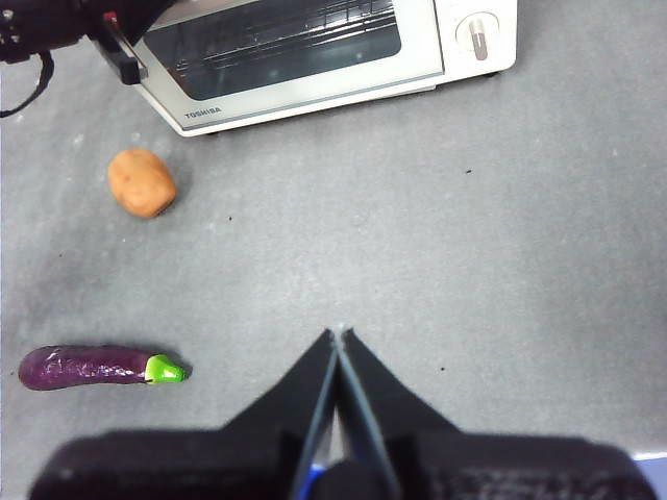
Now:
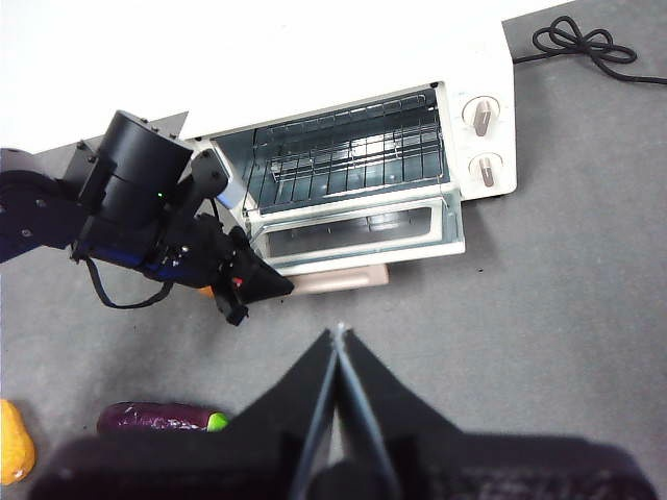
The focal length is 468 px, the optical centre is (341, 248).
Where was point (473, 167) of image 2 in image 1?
[461, 33]
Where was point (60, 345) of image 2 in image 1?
out of view
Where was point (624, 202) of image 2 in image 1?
[649, 76]
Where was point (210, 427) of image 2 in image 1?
[149, 374]
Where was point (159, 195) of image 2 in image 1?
moved
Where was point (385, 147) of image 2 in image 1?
[348, 16]
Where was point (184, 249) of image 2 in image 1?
moved
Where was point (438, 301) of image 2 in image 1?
[416, 212]
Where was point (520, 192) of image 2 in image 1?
[519, 68]
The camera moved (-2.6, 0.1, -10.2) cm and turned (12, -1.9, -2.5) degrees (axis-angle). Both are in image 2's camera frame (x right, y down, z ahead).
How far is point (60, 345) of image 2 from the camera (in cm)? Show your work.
In image 1: out of view, so can't triangulate
Estimated depth ≈ 65.8 cm
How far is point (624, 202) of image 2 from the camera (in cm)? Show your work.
In image 1: (649, 76)
Lens distortion: small
Corrected for the turn = (649, 76) rotated by (-12, 1.9, 2.5) degrees = (661, 191)
Parallax in x = 661 - 624 = 37 px
Pixels from centre = 661 - 341 = 320 px
Depth = (focal length × move right - pixels from centre × move ahead) / parallax = (468 × (-2.6) - 320 × (-10.2)) / 37 = (-1216.8 - (-3264)) / 37 = 2047.2 / 37 = 55.3 cm
